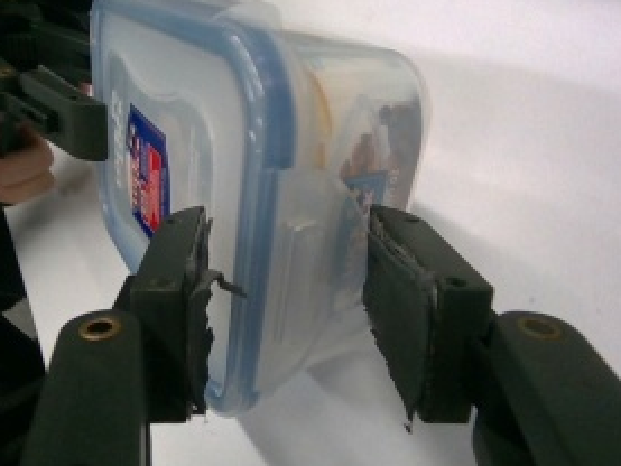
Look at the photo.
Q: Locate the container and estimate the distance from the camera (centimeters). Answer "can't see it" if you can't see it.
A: (265, 153), 8 cm
